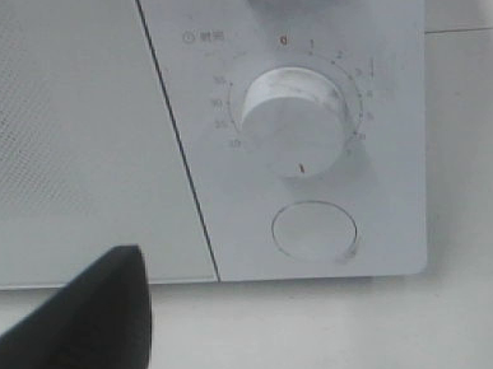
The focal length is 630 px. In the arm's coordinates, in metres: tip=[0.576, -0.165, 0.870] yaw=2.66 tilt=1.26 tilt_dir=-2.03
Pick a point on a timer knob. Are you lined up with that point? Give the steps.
Timer knob: at (293, 117)
Where the gripper would land, going straight down: below the image
Gap right in the image ≈ -0.007 m
Gap up in the image ≈ 0.092 m
Image right, in the arm's axes = (cos(yaw), sin(yaw)) = (cos(2.66), sin(2.66)) = (-0.886, 0.463)
Image up, in the arm's axes = (-sin(yaw), cos(yaw)) = (-0.463, -0.886)
Move = gap right · image right + gap up · image up = -0.007 · (-0.886, 0.463) + 0.092 · (-0.463, -0.886) = (-0.036, -0.085) m
Target = tip + move = (0.576, -0.165) + (-0.036, -0.085) = (0.540, -0.250) m
Distance to move = √((-0.036)² + (-0.085)²) = 0.092 m
Lined up (within 0.02 m)? 0.092 ≥ 0.02, so no
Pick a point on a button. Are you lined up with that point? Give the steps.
Button: at (315, 229)
Where the gripper would land, going straight down: below the image
Gap right in the image ≈ -0.003 m
Gap up in the image ≈ 0.102 m
Image right, in the arm's axes = (cos(yaw), sin(yaw)) = (cos(2.66), sin(2.66)) = (-0.886, 0.463)
Image up, in the arm's axes = (-sin(yaw), cos(yaw)) = (-0.463, -0.886)
Move = gap right · image right + gap up · image up = -0.003 · (-0.886, 0.463) + 0.102 · (-0.463, -0.886) = (-0.045, -0.092) m
Target = tip + move = (0.576, -0.165) + (-0.045, -0.092) = (0.531, -0.257) m
Distance to move = √((-0.045)² + (-0.092)²) = 0.102 m
Lined up (within 0.02 m)? 0.102 ≥ 0.02, so no
